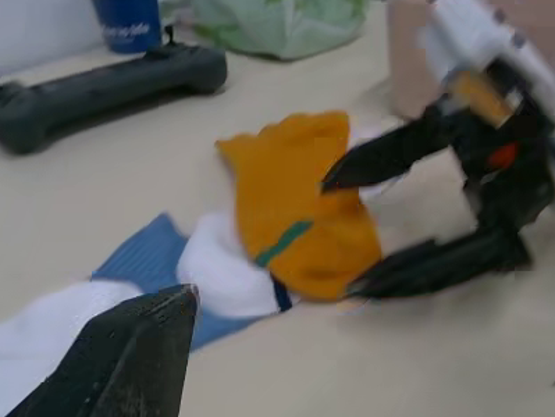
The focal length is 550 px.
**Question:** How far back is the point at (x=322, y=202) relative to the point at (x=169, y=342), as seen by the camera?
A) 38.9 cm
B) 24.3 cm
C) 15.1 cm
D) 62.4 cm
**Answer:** B

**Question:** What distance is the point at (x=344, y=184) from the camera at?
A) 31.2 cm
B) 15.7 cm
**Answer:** A

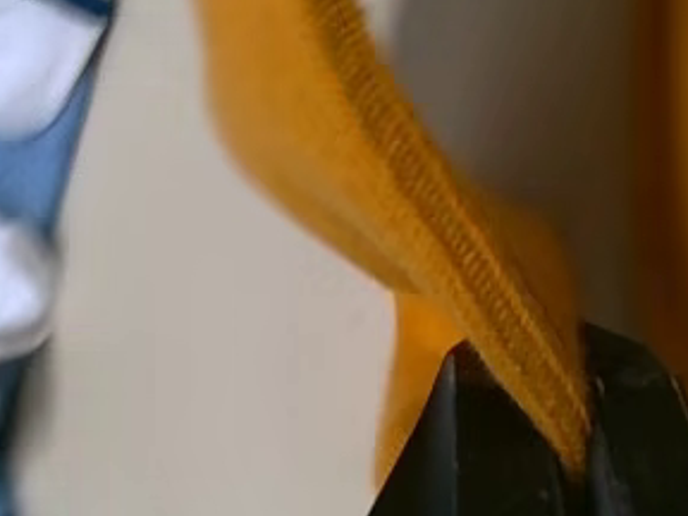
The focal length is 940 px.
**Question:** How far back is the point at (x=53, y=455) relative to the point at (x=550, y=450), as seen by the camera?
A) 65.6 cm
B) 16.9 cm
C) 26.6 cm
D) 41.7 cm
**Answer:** B

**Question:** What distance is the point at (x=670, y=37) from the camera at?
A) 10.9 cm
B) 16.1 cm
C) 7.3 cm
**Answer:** A

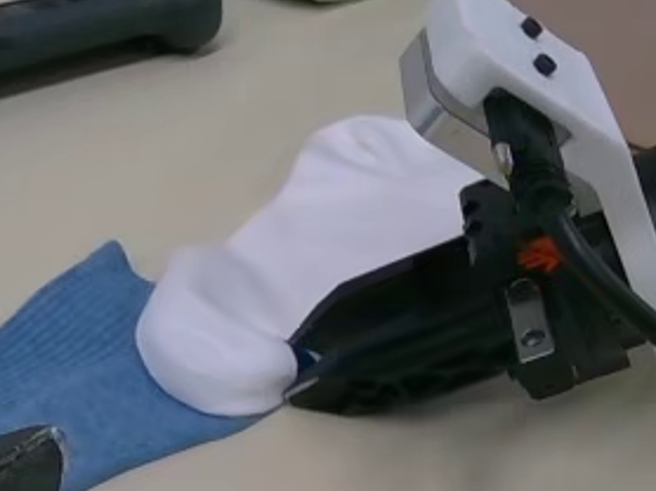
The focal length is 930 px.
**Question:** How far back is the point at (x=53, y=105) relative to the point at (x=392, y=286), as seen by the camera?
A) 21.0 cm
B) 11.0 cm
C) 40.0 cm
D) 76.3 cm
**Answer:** A

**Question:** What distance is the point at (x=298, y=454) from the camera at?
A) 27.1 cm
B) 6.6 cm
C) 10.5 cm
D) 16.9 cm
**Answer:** A

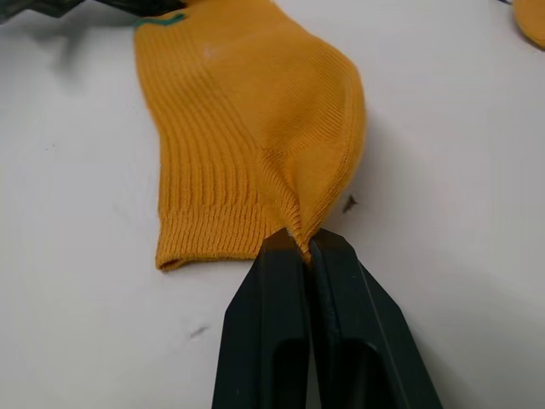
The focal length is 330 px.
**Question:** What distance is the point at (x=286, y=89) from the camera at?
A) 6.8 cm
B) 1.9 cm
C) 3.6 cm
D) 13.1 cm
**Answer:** D

